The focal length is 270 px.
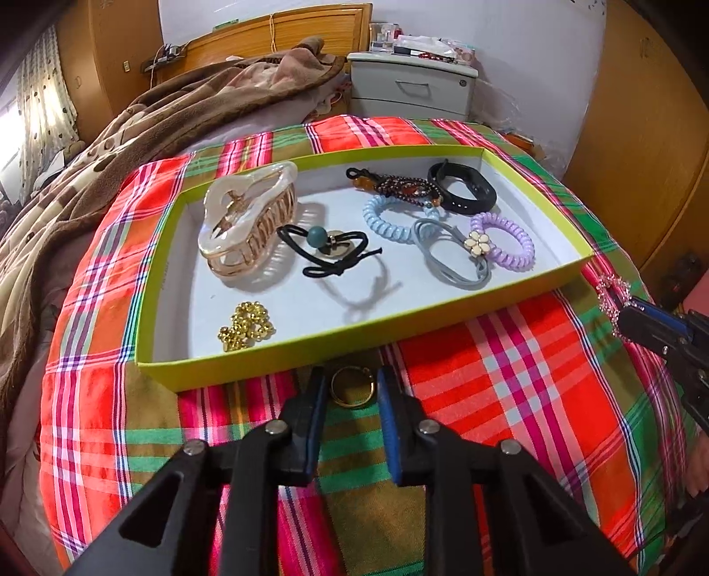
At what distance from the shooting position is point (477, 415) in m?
0.115

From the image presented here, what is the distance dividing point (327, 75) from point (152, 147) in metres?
0.507

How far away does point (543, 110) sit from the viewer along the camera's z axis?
764 mm

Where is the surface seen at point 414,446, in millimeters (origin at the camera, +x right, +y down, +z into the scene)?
(19, 43, 73)

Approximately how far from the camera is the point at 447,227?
0.171 metres

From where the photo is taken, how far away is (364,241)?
14.0 cm

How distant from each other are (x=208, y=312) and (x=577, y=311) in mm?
249

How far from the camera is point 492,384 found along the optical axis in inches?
4.84

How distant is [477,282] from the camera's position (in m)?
0.151

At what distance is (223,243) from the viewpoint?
131 millimetres

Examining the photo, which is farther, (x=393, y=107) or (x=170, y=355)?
(x=393, y=107)

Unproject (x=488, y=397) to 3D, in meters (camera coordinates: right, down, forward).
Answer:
(0.070, 0.047, 0.119)

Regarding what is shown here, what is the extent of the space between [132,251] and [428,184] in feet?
0.856

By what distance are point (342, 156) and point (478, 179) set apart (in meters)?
0.118

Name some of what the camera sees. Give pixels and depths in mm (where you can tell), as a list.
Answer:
- yellow-green tray (275,352): 104 mm
- gold ring (353,390)

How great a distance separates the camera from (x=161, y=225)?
0.200 meters

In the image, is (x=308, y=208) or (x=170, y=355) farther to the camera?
(x=308, y=208)

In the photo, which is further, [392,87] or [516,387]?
[392,87]
